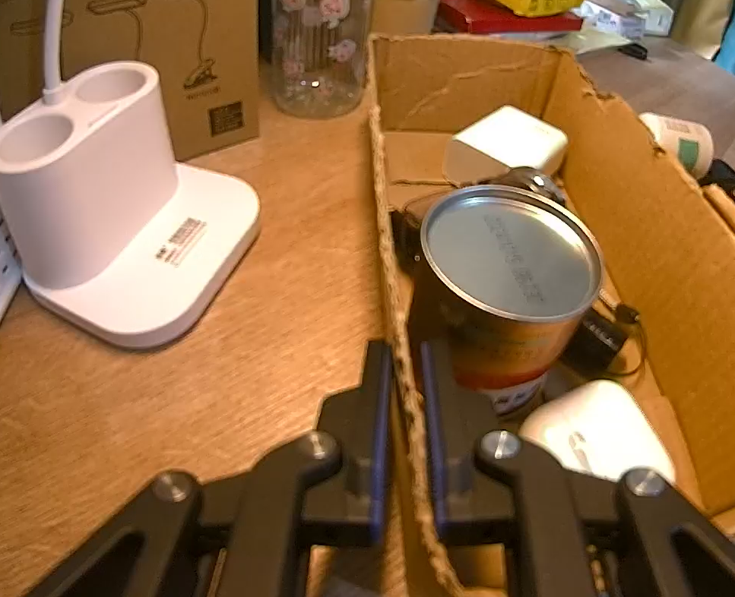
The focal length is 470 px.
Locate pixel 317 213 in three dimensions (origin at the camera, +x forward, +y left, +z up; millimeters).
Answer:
(226, 25, 42)

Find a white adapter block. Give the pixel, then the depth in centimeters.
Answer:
[511, 144], 21.8 centimeters

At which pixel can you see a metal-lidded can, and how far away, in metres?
(511, 258), 0.128 metres

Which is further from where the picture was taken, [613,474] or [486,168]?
[486,168]

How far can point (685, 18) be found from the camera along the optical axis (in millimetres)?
816

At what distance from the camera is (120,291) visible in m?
0.170

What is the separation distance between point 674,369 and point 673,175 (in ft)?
0.262

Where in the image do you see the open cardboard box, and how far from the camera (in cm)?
(670, 235), 16.2 cm

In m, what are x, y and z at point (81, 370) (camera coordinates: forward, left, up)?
(0.159, 0.113, -0.032)

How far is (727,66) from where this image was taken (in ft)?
2.553

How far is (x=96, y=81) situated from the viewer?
171 millimetres

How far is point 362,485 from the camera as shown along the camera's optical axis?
77 millimetres

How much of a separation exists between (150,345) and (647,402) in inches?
7.67

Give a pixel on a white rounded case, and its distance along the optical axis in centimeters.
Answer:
(594, 433), 12.5 centimeters

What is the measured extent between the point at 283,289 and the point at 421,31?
0.221 metres

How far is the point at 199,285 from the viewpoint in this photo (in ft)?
0.578

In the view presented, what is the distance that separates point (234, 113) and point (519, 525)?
0.254 meters

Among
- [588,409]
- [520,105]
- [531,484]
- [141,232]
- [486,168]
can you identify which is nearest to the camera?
[531,484]

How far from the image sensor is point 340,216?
0.740ft

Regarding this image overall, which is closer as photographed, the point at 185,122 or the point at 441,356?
the point at 441,356

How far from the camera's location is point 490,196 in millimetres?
143
